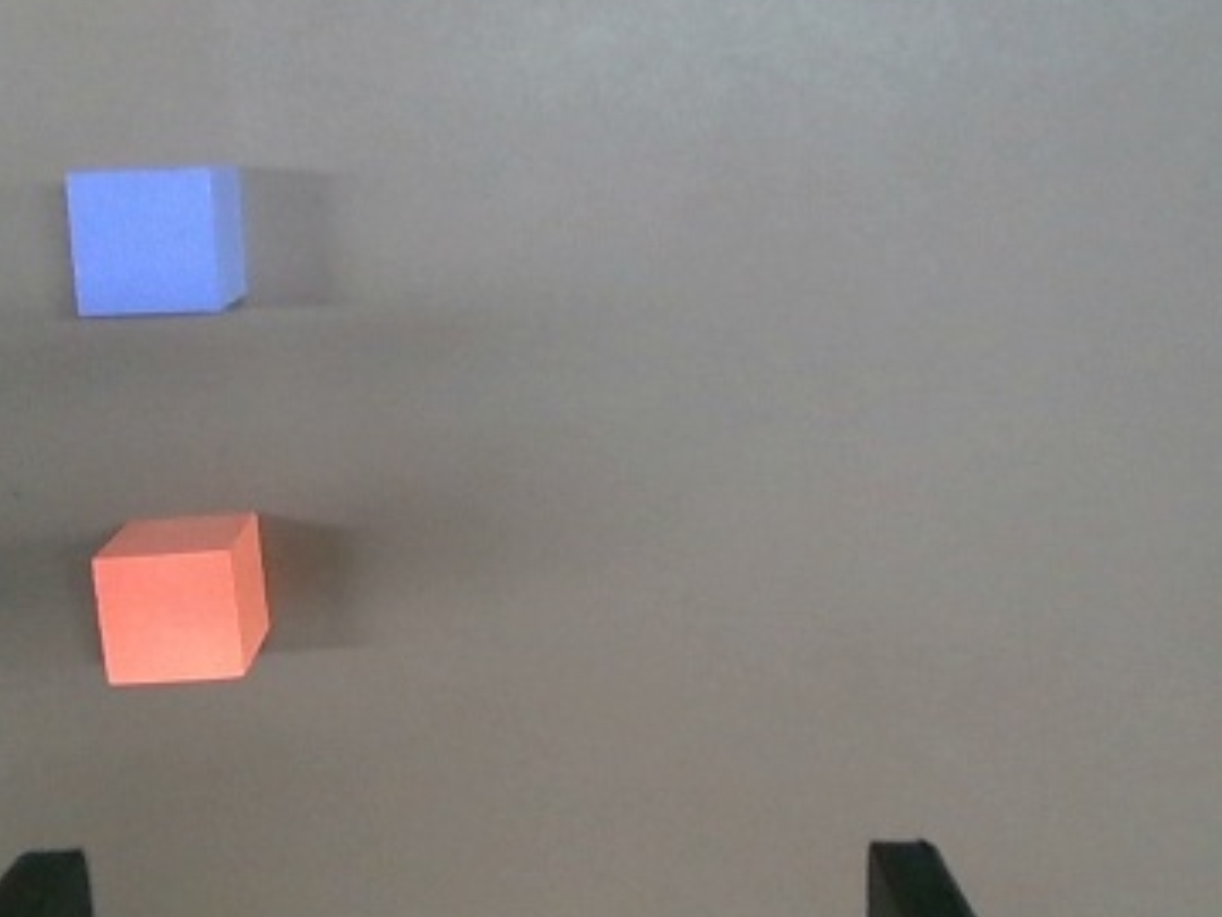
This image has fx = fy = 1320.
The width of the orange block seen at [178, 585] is 7 cm.
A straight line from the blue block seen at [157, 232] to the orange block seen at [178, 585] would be 16 cm long.
